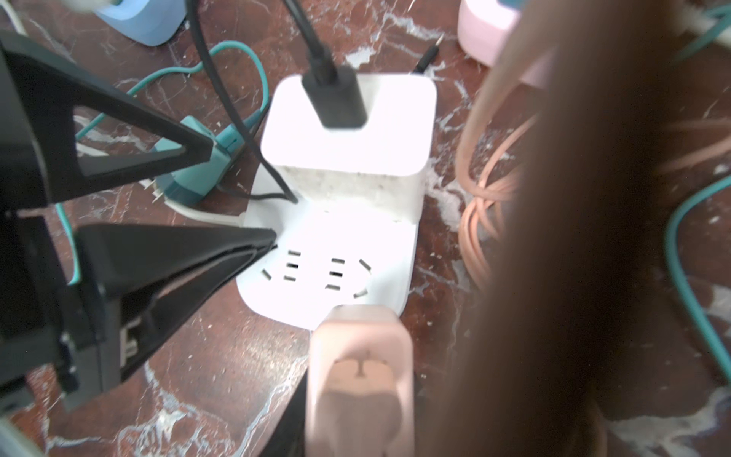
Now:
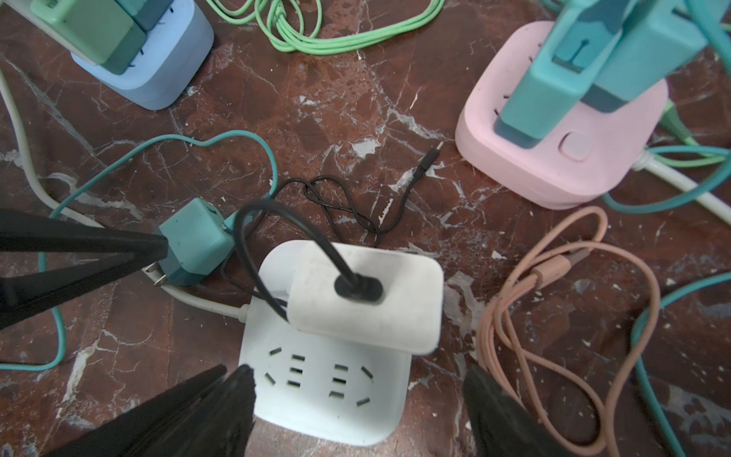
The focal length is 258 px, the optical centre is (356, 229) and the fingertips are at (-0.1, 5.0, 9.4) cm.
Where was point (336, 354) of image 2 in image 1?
[332, 248]
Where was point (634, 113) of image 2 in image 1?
out of view
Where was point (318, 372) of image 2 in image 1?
[314, 266]
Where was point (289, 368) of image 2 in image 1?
[286, 263]
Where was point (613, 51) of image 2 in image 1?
out of view
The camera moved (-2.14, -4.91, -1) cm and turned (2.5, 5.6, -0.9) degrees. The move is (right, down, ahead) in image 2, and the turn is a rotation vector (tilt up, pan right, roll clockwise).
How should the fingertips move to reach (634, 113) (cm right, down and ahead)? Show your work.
Match in image 1: out of view, so can't triangulate
Depth ≈ 14.9 cm
Right of the camera ≈ 16.1 cm
Down from the camera ≈ -6.3 cm
Offset = (right, down, depth) − fingertips = (16.1, -6.3, 14.9) − (-0.1, 5.0, 9.4) = (16.2, -11.3, 5.5) cm
If I closed now, would that point be between the fingertips? no
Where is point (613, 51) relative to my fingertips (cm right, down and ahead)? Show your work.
Match in image 1: out of view, so can't triangulate
Depth ≈ 12.7 cm
Right of the camera ≈ 12.7 cm
Down from the camera ≈ -8.3 cm
Offset = (right, down, depth) − fingertips = (12.7, -8.3, 12.7) − (-0.1, 5.0, 9.4) = (12.8, -13.3, 3.3) cm
If I closed now, would that point be between the fingertips? no
